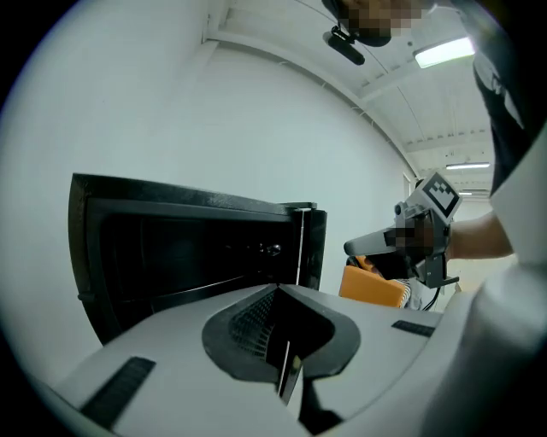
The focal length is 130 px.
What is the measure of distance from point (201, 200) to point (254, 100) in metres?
1.21

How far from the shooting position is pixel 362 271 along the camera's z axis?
46.14 inches

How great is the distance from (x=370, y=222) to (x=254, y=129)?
1804mm

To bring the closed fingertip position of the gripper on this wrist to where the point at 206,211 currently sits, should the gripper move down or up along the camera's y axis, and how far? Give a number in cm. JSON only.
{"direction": "up", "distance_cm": 6.3}

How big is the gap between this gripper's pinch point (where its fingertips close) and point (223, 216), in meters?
0.11

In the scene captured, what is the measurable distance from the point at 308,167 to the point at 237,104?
79.5 centimetres

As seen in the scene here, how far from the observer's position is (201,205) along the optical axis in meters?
0.14

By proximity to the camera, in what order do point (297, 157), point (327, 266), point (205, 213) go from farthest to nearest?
point (327, 266)
point (297, 157)
point (205, 213)

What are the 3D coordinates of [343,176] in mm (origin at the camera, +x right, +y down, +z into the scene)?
(744, -469, 1283)

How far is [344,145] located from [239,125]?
1187 millimetres

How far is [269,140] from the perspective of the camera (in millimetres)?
929

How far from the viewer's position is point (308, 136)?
107.6 cm

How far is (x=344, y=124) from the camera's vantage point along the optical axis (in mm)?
1295

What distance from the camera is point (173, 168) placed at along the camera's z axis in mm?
670

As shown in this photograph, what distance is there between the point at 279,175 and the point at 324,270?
103.0cm

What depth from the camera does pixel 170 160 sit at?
0.65 meters

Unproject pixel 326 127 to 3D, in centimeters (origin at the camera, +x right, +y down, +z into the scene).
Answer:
(54.5, -98.3, 116.4)

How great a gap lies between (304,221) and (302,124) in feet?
3.88

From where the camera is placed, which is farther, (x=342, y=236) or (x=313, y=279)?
(x=342, y=236)

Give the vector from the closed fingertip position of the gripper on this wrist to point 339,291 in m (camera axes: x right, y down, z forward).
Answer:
(0.782, 0.838, 1.254)

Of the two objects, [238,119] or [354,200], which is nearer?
[238,119]

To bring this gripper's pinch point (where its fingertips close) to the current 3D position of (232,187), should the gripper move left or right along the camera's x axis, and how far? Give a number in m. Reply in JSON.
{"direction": "left", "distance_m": 0.301}

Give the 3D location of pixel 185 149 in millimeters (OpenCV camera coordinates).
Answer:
(-592, -456, 689)

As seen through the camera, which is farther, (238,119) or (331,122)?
(331,122)

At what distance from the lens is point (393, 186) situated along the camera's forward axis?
6.330 ft

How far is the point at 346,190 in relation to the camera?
4.305 feet

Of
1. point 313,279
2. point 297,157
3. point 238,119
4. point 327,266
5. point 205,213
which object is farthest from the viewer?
point 327,266
